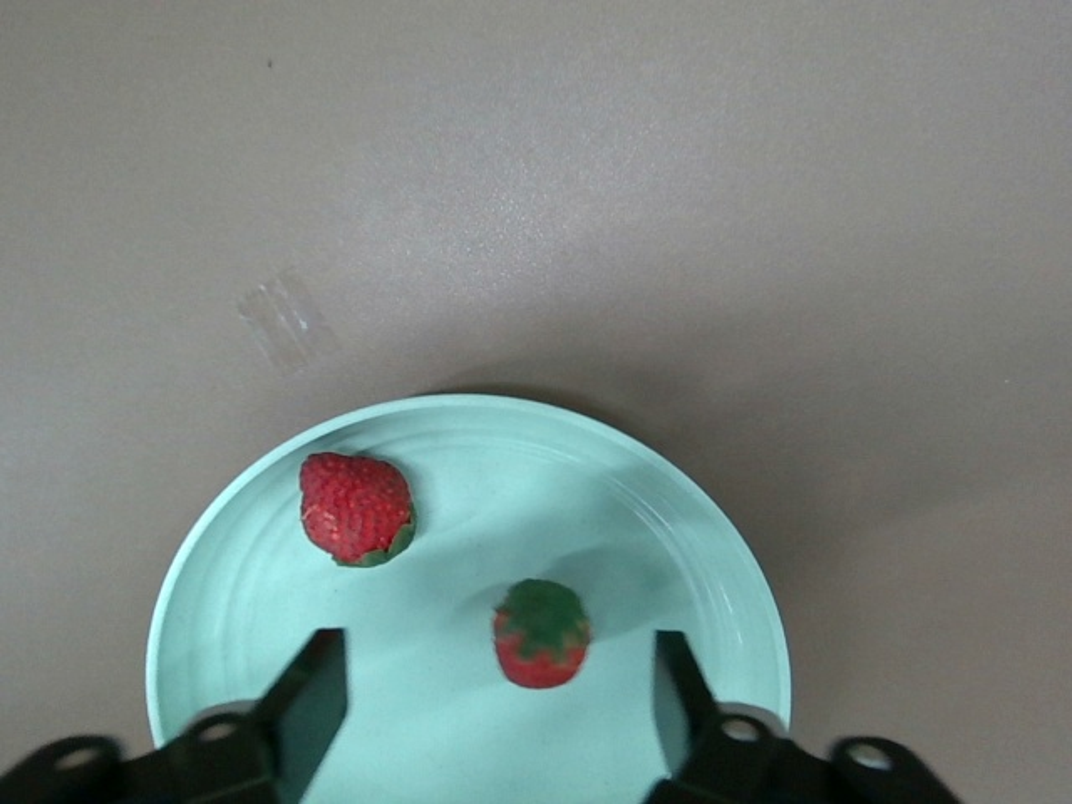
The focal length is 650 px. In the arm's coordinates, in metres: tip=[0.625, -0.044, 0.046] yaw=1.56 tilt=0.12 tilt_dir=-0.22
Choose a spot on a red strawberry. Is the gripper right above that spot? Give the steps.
Red strawberry: pixel (359, 518)
Where the gripper would land: (513, 568)
Error right in the picture ≈ -0.040 m
Error up in the picture ≈ 0.029 m
Picture right, in the arm's axes = (cos(yaw), sin(yaw)) = (cos(1.56), sin(1.56)) = (0.011, 1.000)
Picture up, in the arm's axes = (-sin(yaw), cos(yaw)) = (-1.000, 0.011)
Move = error right · picture right + error up · picture up = -0.040 · (0.011, 1.000) + 0.029 · (-1.000, 0.011) = (-0.029, -0.040) m
Target = tip + move = (0.625, -0.044) + (-0.029, -0.040) = (0.596, -0.084) m
Distance to move = √((-0.029)² + (-0.040)²) = 0.049 m
Lined up (within 0.02 m)? 0.049 ≥ 0.02, so no
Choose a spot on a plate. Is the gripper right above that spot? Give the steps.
Plate: pixel (530, 489)
Where the gripper would land: (513, 568)
Error right in the picture ≈ 0.006 m
Error up in the picture ≈ 0.027 m
Picture right, in the arm's axes = (cos(yaw), sin(yaw)) = (cos(1.56), sin(1.56)) = (0.011, 1.000)
Picture up, in the arm's axes = (-sin(yaw), cos(yaw)) = (-1.000, 0.011)
Move = error right · picture right + error up · picture up = 0.006 · (0.011, 1.000) + 0.027 · (-1.000, 0.011) = (-0.027, 0.006) m
Target = tip + move = (0.625, -0.044) + (-0.027, 0.006) = (0.598, -0.038) m
Distance to move = √((-0.027)² + 0.006²) = 0.028 m
Lined up (within 0.02 m)? 0.028 ≥ 0.02, so no
